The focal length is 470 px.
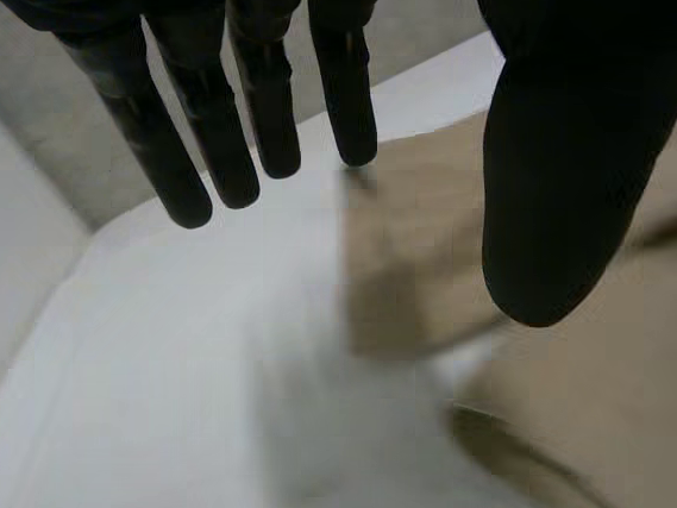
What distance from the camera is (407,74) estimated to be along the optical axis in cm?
66.5

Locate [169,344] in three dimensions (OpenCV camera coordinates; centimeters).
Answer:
(-12.1, 6.5, 33.1)

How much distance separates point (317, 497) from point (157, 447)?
109 mm

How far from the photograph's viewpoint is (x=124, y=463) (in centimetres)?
25.0

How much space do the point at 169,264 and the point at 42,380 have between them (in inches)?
5.64

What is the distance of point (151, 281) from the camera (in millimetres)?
437

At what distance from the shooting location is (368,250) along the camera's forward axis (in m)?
0.322

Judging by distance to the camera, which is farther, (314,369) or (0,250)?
(0,250)

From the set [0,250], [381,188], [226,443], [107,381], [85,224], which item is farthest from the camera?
[85,224]

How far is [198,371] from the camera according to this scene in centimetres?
29.0

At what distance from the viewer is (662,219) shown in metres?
0.231

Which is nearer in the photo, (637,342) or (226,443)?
(637,342)

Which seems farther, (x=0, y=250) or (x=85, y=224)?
(x=85, y=224)

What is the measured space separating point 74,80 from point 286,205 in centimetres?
37.7

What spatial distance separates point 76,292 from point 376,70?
490 mm

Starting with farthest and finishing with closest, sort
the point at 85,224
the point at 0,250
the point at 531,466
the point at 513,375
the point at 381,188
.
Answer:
the point at 85,224 → the point at 0,250 → the point at 381,188 → the point at 513,375 → the point at 531,466

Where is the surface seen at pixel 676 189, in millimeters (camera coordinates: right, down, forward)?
(177, -34, 243)

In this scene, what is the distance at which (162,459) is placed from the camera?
241 millimetres

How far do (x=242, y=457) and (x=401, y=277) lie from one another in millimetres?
134

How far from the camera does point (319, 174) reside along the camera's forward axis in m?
0.479

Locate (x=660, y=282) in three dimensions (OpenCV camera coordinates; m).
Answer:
(0.143, 0.013, 0.205)

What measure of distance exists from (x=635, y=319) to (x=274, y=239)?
0.273 m

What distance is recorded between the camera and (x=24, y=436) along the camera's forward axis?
31.5cm
